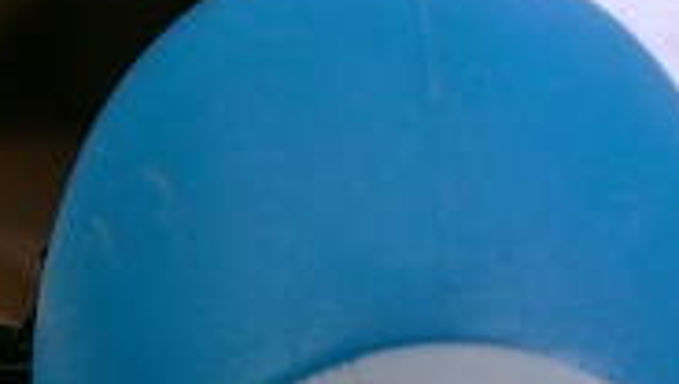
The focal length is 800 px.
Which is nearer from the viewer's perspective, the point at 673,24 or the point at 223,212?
the point at 223,212

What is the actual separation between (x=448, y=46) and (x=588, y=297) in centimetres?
3.0

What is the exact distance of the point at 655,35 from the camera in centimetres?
29.7

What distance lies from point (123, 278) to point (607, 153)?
0.175ft

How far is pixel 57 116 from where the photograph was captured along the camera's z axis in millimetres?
252

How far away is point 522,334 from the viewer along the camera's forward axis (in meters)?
0.079

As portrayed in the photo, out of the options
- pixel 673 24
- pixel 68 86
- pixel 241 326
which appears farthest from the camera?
pixel 673 24

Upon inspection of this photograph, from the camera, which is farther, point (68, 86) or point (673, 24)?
point (673, 24)

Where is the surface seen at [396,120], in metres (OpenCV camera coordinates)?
(0.006, -0.007, 0.084)

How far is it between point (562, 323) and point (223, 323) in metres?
0.034

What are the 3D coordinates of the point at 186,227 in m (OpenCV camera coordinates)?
(-0.016, 0.004, 0.083)

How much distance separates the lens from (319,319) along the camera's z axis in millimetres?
78

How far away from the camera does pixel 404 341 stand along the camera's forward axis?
0.253 feet

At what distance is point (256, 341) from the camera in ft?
0.255

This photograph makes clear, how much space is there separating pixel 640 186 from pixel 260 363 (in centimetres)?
4.5

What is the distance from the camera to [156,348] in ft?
0.263

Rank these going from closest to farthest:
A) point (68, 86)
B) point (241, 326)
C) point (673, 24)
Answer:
point (241, 326), point (68, 86), point (673, 24)

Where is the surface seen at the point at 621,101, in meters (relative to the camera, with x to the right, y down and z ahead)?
(0.031, -0.010, 0.093)

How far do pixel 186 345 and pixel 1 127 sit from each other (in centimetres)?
14.7

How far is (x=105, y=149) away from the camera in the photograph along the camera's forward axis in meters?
0.089

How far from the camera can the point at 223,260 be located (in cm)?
8.1

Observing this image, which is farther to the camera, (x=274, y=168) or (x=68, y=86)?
(x=68, y=86)
